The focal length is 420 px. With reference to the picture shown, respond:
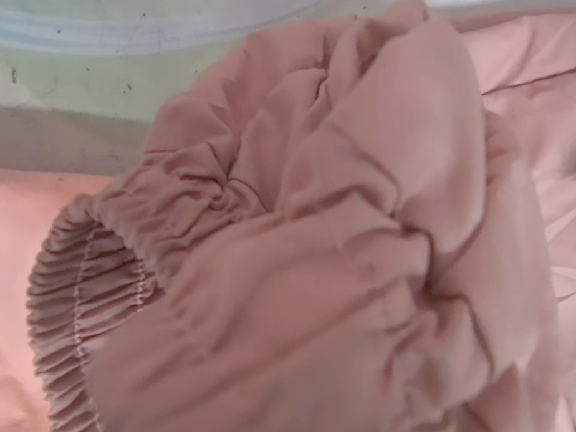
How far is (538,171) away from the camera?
0.893 feet

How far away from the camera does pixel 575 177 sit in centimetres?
27.6

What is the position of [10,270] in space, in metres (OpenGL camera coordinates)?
(-0.138, -0.027, -0.241)

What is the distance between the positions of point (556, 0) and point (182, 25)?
0.254m

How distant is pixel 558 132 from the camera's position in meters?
0.269

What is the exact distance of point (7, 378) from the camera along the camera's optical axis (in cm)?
26.2

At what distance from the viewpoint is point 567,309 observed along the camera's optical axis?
29.3cm

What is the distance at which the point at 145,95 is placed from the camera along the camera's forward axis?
273 millimetres

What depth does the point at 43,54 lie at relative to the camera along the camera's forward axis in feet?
0.885

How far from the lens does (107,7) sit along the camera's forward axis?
26.8 cm

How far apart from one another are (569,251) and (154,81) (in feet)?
1.005

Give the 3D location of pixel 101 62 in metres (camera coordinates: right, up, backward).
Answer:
(-0.104, 0.083, -0.271)

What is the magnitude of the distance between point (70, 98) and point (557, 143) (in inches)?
12.27

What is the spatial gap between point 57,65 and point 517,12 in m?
0.292

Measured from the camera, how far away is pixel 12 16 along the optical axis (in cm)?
26.8

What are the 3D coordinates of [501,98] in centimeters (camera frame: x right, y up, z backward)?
(14.7, 7.6, -27.2)
